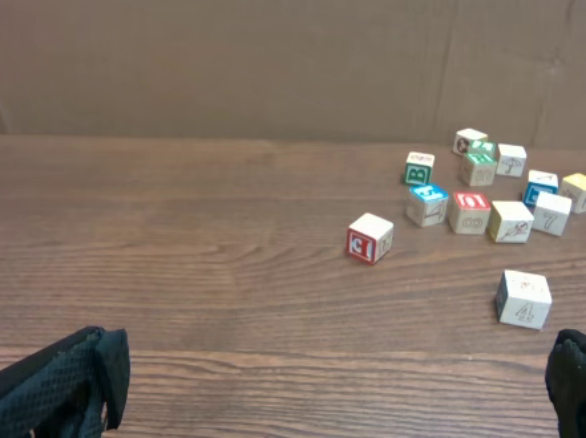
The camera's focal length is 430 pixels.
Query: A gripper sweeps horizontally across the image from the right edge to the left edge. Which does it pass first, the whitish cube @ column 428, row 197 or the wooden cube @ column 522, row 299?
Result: The wooden cube
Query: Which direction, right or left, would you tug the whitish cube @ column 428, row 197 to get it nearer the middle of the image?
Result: Left
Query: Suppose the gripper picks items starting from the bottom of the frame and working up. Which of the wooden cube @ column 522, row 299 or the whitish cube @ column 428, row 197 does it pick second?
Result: The whitish cube
